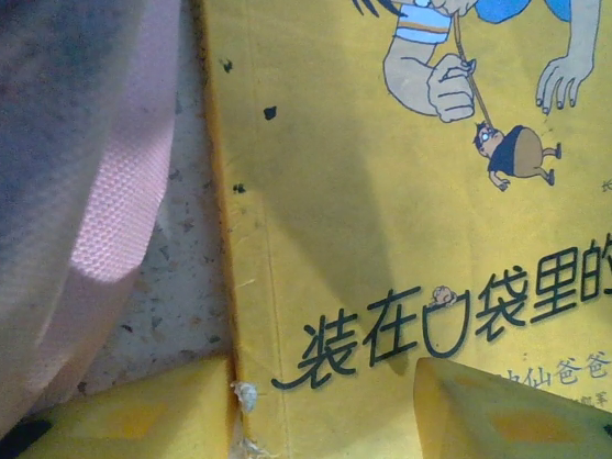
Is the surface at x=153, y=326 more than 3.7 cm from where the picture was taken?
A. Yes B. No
A
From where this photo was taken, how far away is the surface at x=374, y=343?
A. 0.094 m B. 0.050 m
A
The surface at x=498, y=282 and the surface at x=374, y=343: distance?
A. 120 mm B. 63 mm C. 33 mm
C
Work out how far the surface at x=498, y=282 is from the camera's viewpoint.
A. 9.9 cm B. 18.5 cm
A
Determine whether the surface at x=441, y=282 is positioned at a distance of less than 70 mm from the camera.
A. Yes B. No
B
